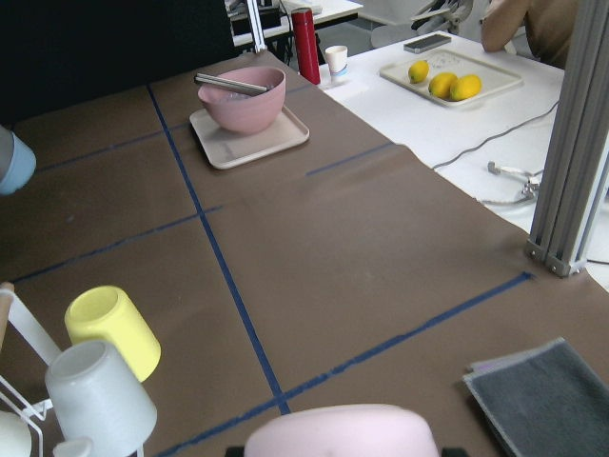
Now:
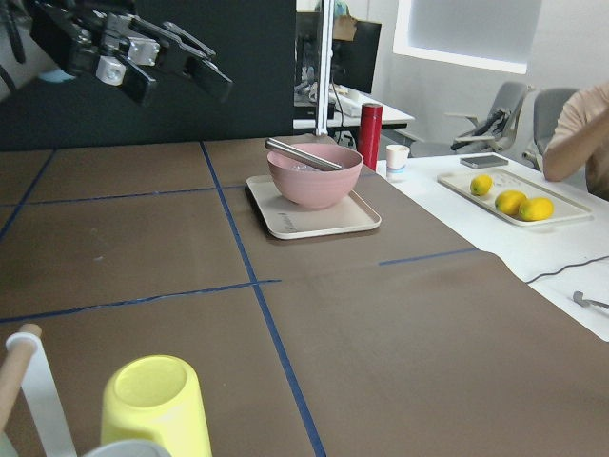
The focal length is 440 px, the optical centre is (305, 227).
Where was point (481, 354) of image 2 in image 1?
[380, 235]
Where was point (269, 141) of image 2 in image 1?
[197, 76]
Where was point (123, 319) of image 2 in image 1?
[98, 264]
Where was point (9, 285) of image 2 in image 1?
[3, 255]
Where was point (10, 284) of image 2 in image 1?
[4, 254]
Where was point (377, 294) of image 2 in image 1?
[302, 202]
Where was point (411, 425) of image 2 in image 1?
[318, 298]
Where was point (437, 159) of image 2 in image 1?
[381, 50]
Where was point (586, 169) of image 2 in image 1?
[527, 32]
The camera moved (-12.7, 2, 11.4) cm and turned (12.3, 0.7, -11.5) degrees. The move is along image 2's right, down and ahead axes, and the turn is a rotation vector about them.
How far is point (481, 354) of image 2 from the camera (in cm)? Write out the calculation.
In image 1: (380, 235)
Lens distortion: small
Without the rotation = (380, 235) rotated by (-12.3, -0.7, 11.5) degrees = (364, 346)
Disparity in x = 364 - 481 = -117 px
Pixels from centre = 364 - 305 = 59 px
Depth = (focal length * move right - pixels from centre * move ahead) / disparity = (440 * (-12.7) - 59 * 11.4) / (-117) = (-5588 - 672.6) / (-117) = -6260.6 / (-117) = 53.5 cm
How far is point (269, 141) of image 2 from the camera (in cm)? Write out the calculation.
In image 1: (197, 76)
Lens distortion: small
Without the rotation = (197, 76) rotated by (-12.3, -0.7, 11.5) degrees = (219, 157)
Disparity in x = 219 - 269 = -50 px
Pixels from centre = 219 - 305 = -86 px
Depth = (focal length * move right - pixels from centre * move ahead) / disparity = (440 * (-12.7) - (-86) * 11.4) / (-50) = (-5588 - (-980.4)) / (-50) = -4607.6 / (-50) = 92.2 cm
